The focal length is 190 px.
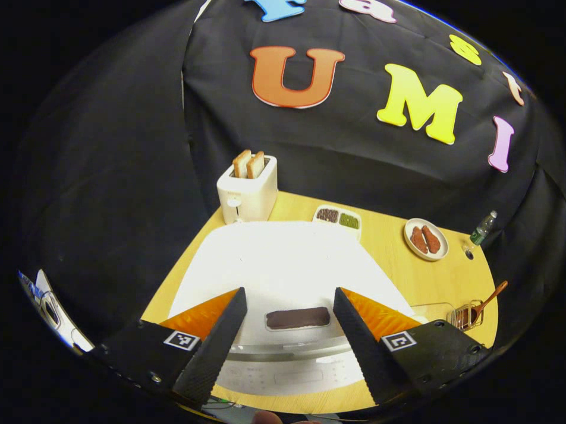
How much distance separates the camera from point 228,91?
0.503 m

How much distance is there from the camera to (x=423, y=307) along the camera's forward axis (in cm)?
31.7

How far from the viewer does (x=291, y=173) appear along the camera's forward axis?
0.682 meters

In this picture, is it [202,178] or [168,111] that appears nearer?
[168,111]

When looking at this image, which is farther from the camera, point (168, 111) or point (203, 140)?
point (203, 140)

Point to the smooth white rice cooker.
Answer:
[286, 266]

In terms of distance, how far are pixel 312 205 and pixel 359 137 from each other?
0.313 metres

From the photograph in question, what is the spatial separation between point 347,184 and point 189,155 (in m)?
0.622

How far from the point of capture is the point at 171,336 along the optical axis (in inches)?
2.53

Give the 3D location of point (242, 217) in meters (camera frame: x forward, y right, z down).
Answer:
(0.478, -0.105, 0.016)

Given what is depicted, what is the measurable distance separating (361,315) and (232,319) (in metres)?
0.090

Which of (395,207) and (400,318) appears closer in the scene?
(400,318)

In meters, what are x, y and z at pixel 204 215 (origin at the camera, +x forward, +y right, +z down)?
(0.852, -0.374, 0.016)

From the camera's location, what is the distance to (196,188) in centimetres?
74.9

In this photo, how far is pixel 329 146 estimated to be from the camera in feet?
1.952

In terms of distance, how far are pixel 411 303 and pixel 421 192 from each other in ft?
1.661

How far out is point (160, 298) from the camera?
325mm

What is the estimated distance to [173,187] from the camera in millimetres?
661
